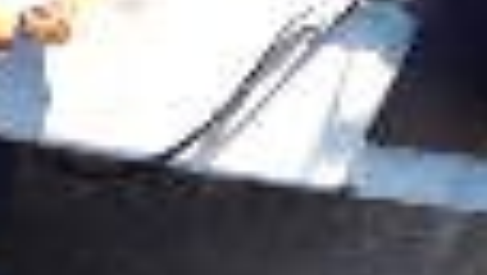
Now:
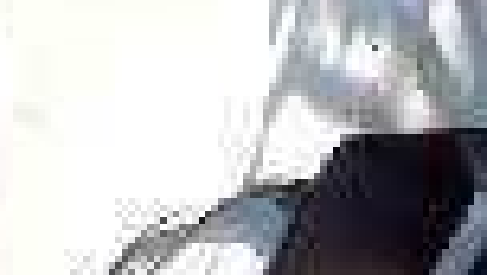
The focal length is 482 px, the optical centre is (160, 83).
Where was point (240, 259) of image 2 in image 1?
[369, 70]
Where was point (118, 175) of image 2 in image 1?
out of view
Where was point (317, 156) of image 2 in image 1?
out of view
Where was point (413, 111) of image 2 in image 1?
out of view
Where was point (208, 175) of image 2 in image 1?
out of view
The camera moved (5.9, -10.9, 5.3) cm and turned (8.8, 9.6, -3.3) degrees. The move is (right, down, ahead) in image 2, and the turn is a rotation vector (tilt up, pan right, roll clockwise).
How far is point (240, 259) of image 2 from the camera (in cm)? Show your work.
In image 1: (369, 70)
Lens distortion: too large to triangulate
Estimated depth ≈ 47.7 cm
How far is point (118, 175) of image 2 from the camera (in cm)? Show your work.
In image 1: out of view, so can't triangulate
Estimated depth ≈ 38.7 cm
